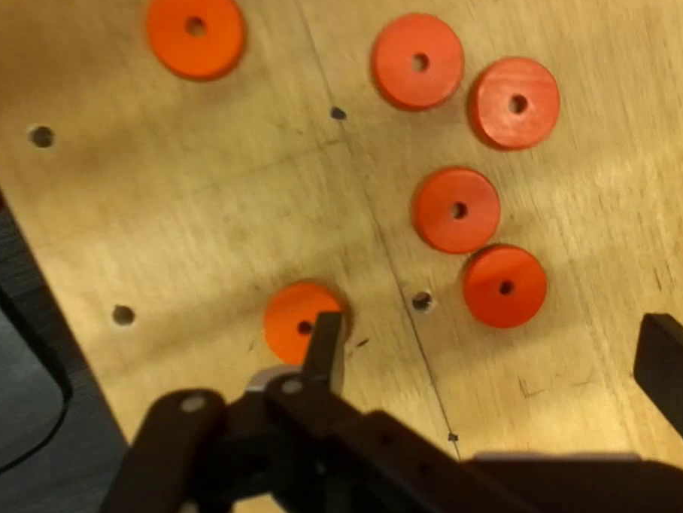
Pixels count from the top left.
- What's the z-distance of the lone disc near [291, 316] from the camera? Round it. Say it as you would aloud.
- Twenty-three centimetres
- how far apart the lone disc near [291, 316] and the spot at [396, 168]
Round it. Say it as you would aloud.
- Eight centimetres
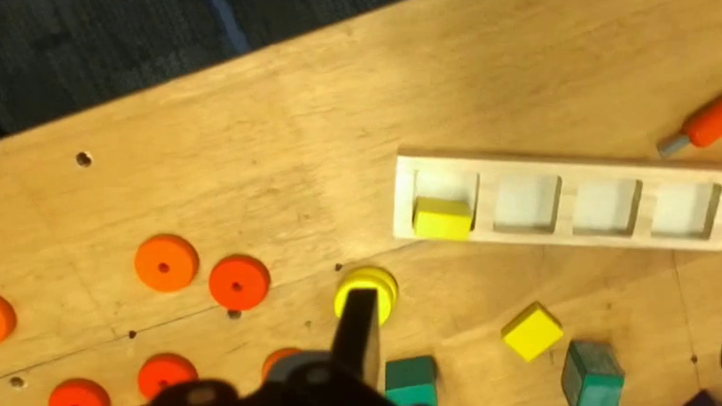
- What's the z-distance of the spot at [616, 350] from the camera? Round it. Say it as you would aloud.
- Forty-four centimetres
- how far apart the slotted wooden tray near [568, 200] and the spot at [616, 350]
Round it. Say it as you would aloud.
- Thirteen centimetres
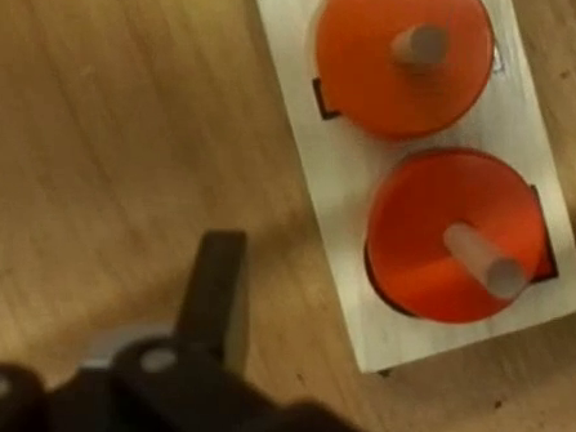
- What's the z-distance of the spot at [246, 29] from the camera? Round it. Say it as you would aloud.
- Twenty-one centimetres
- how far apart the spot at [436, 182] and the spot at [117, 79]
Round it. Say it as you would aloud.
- Seven centimetres
